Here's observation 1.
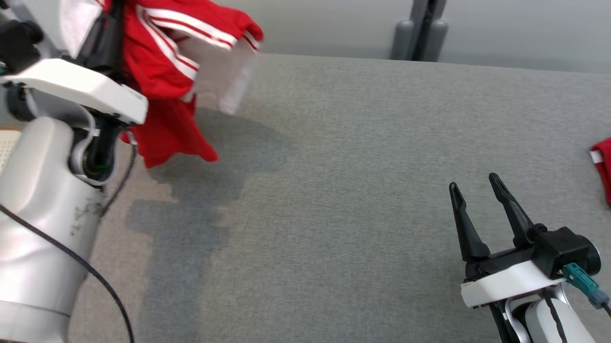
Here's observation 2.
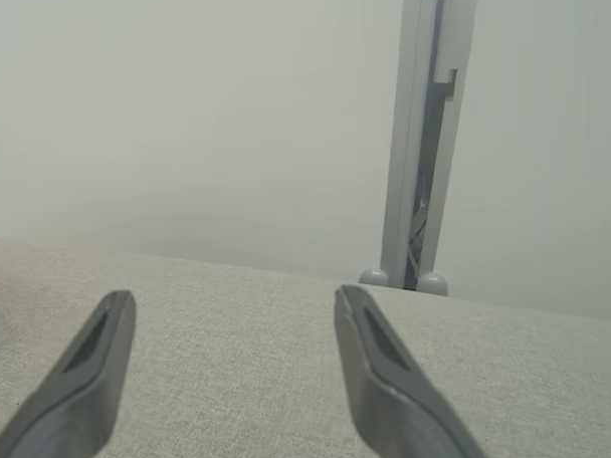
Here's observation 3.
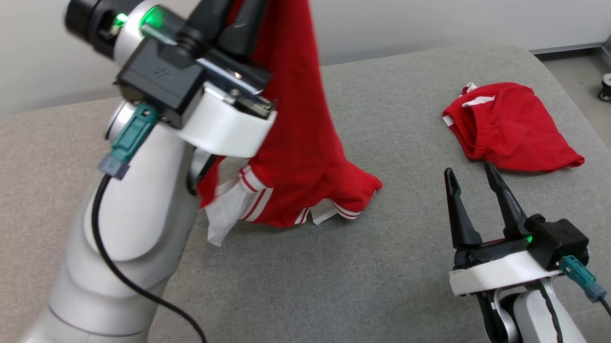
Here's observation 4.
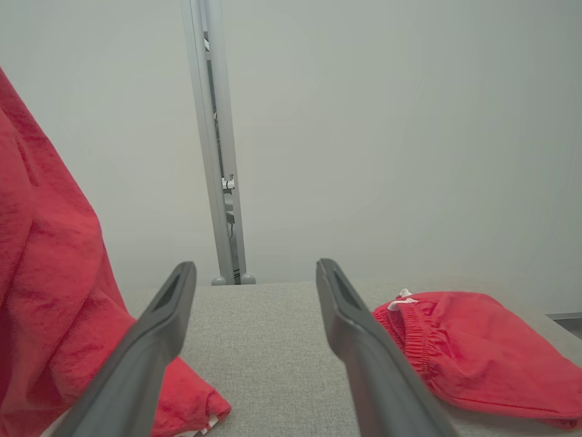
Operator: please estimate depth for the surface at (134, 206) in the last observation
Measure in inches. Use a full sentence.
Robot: Along the camera's viewing axis, the surface at (134, 206) in the last observation is 26.3 inches out.
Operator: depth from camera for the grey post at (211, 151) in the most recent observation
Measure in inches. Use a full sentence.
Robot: The camera sees the grey post at (211, 151) in the most recent observation at a depth of 25.6 inches.
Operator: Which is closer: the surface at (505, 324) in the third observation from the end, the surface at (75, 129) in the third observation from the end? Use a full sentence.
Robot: Comparing the surface at (505, 324) in the third observation from the end and the surface at (75, 129) in the third observation from the end, the smaller distance from the camera belongs to the surface at (505, 324) in the third observation from the end.
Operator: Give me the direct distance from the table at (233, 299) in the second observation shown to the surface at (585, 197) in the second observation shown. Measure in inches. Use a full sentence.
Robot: The distance from the table at (233, 299) in the second observation shown to the surface at (585, 197) in the second observation shown is 16.8 inches.
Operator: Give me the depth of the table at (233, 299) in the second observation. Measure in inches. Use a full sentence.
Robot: Measured from the camera, the table at (233, 299) in the second observation is 14.6 inches away.
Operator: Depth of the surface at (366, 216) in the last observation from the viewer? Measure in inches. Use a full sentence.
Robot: The depth of the surface at (366, 216) in the last observation is 28.1 inches.
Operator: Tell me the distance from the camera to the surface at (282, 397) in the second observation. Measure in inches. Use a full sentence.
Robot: Seen from the camera, the surface at (282, 397) in the second observation lies at a depth of 10.6 inches.
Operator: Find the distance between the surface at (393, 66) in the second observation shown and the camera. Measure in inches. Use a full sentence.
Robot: The depth at the surface at (393, 66) in the second observation shown is 23.0 inches.
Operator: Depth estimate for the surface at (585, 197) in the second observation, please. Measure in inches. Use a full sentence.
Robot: Looking through the camera, the surface at (585, 197) in the second observation is about 23.2 inches away.
